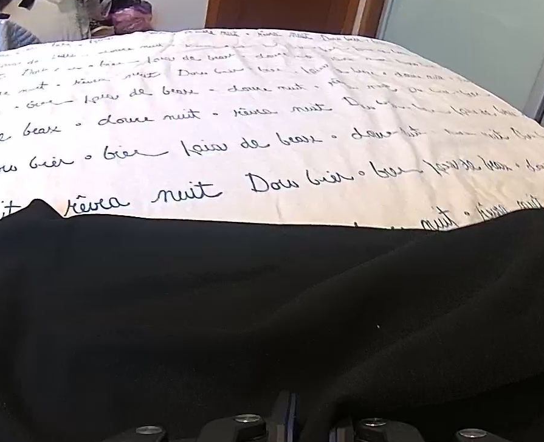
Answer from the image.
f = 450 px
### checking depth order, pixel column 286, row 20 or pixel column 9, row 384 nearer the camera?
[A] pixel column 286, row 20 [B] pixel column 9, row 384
B

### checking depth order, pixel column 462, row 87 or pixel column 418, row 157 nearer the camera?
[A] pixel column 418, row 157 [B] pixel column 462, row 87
A

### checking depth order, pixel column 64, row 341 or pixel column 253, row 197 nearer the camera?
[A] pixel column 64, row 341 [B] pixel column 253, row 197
A

